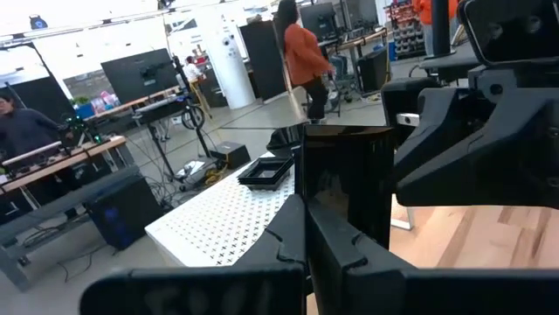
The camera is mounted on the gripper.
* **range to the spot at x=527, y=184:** 13.9 centimeters
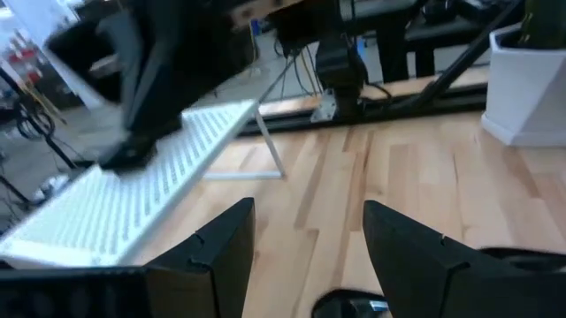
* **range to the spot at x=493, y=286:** 4.8 centimeters
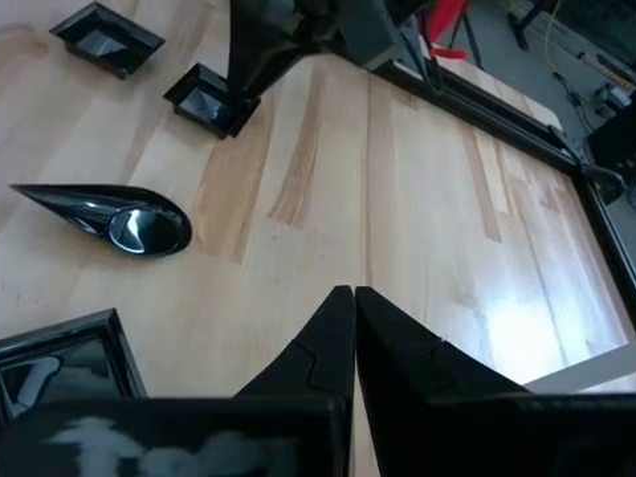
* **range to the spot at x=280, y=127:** 39.1 centimeters
